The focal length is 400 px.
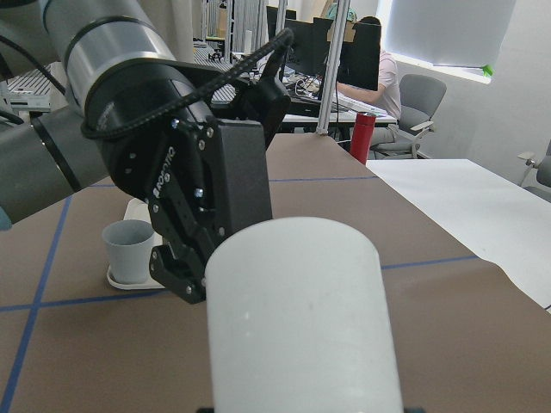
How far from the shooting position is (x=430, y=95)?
2955 millimetres

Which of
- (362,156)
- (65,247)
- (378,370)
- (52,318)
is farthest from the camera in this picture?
(362,156)

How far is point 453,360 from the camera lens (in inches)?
21.91

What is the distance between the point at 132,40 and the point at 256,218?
0.169m

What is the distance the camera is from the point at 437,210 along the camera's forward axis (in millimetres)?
1231

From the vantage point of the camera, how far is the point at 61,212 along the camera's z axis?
2.638ft

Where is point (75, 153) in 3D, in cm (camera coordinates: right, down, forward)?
(-17.6, -4.5, 34.8)

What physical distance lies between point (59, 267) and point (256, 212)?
0.578m

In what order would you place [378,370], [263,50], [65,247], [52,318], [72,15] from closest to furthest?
[378,370] < [263,50] < [72,15] < [52,318] < [65,247]

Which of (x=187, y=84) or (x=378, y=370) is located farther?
(x=187, y=84)

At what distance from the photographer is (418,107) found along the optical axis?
120.67 inches

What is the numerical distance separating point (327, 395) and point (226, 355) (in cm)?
3.9

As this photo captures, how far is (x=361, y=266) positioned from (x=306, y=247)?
24mm

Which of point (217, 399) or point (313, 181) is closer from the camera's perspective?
point (217, 399)

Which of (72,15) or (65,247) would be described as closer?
(72,15)

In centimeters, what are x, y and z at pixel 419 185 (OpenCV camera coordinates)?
(50.2, -6.9, 139.5)

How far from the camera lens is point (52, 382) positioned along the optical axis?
465 mm

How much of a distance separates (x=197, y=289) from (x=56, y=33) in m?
0.230

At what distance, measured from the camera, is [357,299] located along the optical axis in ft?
0.469

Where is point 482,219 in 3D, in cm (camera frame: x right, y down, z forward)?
(62.5, 4.5, 120.7)

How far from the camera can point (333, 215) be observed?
35.83 inches

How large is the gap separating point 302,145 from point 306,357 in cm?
123.9

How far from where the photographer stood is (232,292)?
0.147 meters
